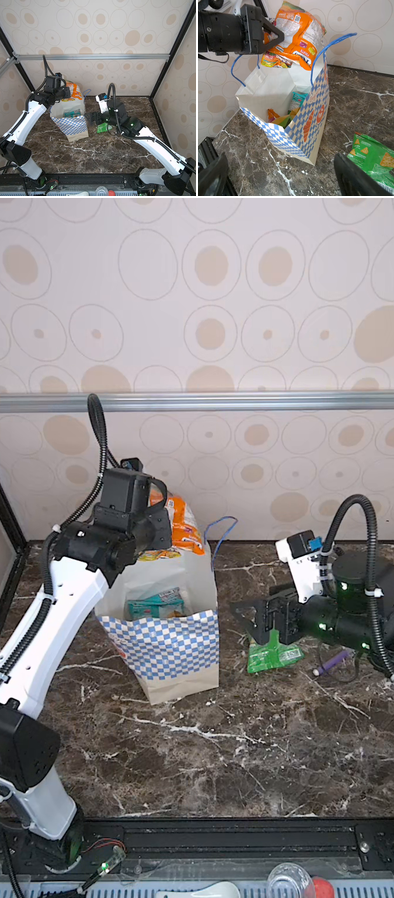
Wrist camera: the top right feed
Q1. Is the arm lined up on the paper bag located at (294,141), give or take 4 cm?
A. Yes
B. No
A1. B

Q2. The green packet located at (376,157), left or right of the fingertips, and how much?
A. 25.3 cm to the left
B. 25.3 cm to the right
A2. B

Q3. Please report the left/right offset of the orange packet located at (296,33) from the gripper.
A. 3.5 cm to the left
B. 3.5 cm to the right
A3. B

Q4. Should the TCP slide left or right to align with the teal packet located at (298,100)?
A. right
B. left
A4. A

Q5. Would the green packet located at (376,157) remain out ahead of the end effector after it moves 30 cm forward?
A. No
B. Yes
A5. A

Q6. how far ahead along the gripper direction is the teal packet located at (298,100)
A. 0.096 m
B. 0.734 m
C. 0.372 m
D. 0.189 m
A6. C

